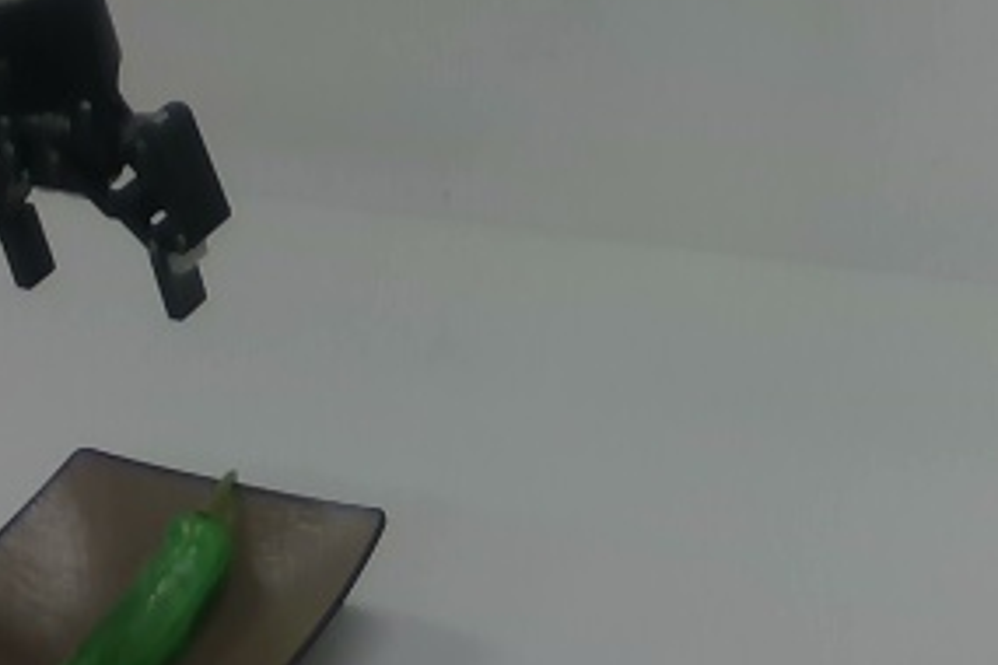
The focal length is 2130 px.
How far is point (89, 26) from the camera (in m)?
0.90
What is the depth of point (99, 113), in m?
0.91
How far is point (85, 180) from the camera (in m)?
0.93
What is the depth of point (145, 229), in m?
0.93
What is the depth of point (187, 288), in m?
0.95
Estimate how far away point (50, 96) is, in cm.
89.4
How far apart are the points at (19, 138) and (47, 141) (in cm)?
1.4
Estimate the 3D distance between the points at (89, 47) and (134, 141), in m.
0.04
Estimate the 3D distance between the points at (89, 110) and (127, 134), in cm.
1.9
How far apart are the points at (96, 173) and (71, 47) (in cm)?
6.1
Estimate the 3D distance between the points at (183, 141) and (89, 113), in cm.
4.2
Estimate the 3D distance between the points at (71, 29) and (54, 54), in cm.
1.3
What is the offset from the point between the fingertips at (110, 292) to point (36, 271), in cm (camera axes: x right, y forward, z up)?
-3.9, 1.8, 1.0
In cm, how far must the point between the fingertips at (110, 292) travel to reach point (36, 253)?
4.5
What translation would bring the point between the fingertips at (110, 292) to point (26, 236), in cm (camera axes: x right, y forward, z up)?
-4.1, 0.8, 2.7
